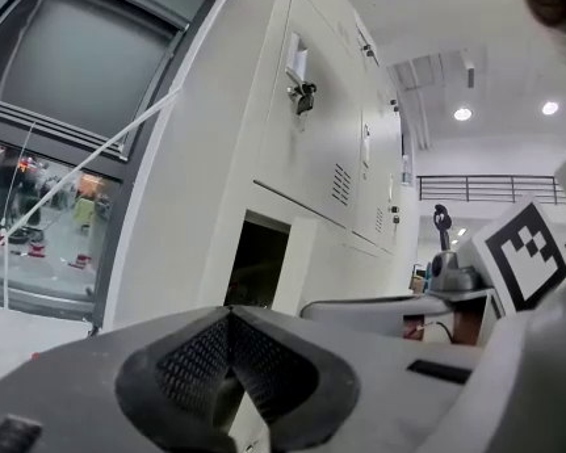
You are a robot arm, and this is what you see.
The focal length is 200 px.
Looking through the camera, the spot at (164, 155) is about 36.9 cm away.
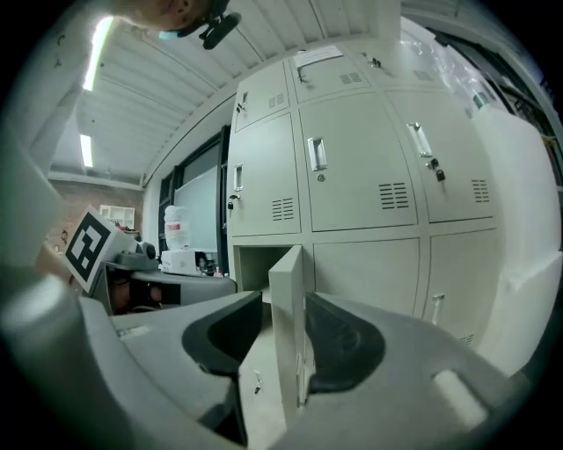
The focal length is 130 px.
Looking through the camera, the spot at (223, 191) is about 155.5 cm away.
